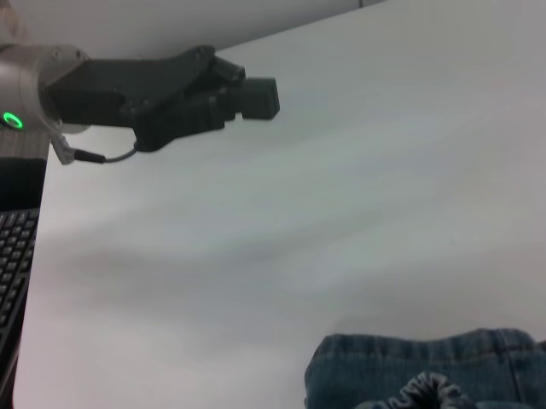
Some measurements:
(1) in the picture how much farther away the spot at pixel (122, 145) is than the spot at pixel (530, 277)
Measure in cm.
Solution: 19.3
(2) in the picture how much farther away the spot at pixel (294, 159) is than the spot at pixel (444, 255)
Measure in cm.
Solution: 10.0
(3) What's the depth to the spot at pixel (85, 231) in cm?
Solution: 49.7
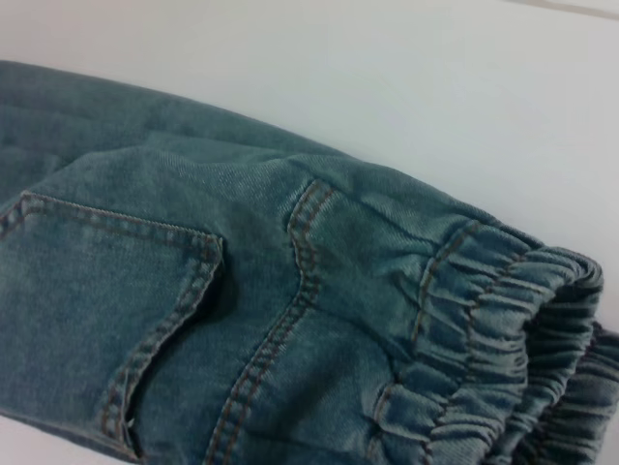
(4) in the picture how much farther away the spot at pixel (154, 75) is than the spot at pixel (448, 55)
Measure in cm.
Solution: 5.0
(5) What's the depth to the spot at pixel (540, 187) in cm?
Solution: 27.9
